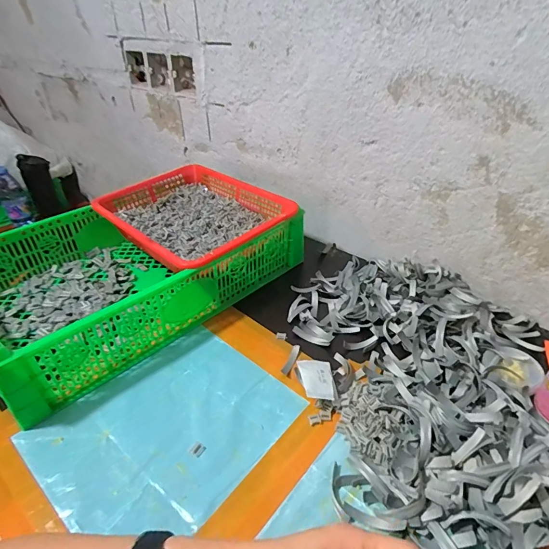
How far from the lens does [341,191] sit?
66.7cm

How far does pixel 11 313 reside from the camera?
54.1cm

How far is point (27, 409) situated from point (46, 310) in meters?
0.169

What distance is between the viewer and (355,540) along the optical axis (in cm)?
25.0

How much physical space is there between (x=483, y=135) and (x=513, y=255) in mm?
169

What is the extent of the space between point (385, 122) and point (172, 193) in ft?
1.348

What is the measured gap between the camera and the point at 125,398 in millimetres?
445

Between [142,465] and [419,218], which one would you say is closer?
[142,465]

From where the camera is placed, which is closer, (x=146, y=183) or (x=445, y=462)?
(x=445, y=462)

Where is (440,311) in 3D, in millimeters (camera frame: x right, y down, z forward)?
(224, 50, 515)

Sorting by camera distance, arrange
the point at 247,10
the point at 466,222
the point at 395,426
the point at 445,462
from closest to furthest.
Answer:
the point at 445,462
the point at 395,426
the point at 466,222
the point at 247,10

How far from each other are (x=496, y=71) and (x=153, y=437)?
0.565 m

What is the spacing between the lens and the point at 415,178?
22.31 inches

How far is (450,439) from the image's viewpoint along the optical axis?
1.244ft

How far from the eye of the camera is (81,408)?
0.436 m

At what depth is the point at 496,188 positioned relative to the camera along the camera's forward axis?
501 millimetres

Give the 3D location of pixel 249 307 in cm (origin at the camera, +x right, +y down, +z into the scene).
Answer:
(-3.8, 5.1, 57.8)

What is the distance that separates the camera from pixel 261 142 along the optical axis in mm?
741

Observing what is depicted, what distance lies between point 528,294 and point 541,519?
31.1 centimetres

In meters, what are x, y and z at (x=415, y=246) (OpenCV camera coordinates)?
(0.228, -0.045, 0.618)

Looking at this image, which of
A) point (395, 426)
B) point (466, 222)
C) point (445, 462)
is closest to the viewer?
point (445, 462)

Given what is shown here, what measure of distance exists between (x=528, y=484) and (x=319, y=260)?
1.450 ft
